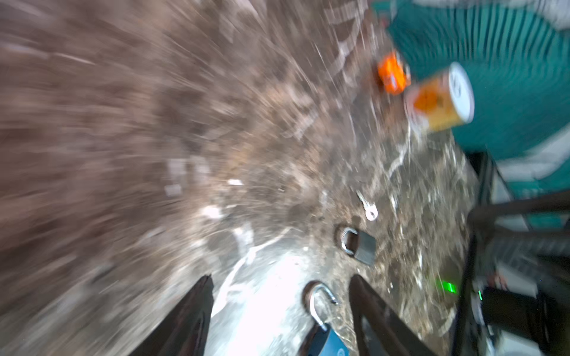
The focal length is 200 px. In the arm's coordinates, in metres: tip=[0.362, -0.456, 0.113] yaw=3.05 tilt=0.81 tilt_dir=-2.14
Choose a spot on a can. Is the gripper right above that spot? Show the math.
Can: at (440, 99)
Spot straight below the gripper: (230, 258)
Gap right in the picture ≈ 0.277 m
Gap up in the picture ≈ 0.188 m
Picture right, in the arm's axes = (cos(yaw), sin(yaw)) = (cos(3.05), sin(3.05)) = (-0.996, 0.091)
Picture up, in the arm's axes = (-sin(yaw), cos(yaw)) = (-0.091, -0.996)
Move = gap right × picture right + gap up × picture up = 0.277 × (-0.996, 0.091) + 0.188 × (-0.091, -0.996) = (-0.293, -0.162) m
New position = tip + move = (0.362, -0.456) + (-0.293, -0.162) = (0.069, -0.618) m
Distance to move = √((-0.293)² + (-0.162)²) = 0.335 m
Lined up (within 0.02 m)? 0.335 ≥ 0.02, so no
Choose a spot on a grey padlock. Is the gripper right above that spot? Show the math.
Grey padlock: at (365, 242)
Spot straight below the gripper: (230, 258)
Gap right in the picture ≈ 0.151 m
Gap up in the picture ≈ 0.007 m
Picture right, in the arm's axes = (cos(yaw), sin(yaw)) = (cos(3.05), sin(3.05)) = (-0.996, 0.091)
Picture up, in the arm's axes = (-sin(yaw), cos(yaw)) = (-0.091, -0.996)
Move = gap right × picture right + gap up × picture up = 0.151 × (-0.996, 0.091) + 0.007 × (-0.091, -0.996) = (-0.151, 0.007) m
New position = tip + move = (0.362, -0.456) + (-0.151, 0.007) = (0.211, -0.449) m
Distance to move = √((-0.151)² + 0.007²) = 0.151 m
Lined up (within 0.02 m)? 0.151 ≥ 0.02, so no
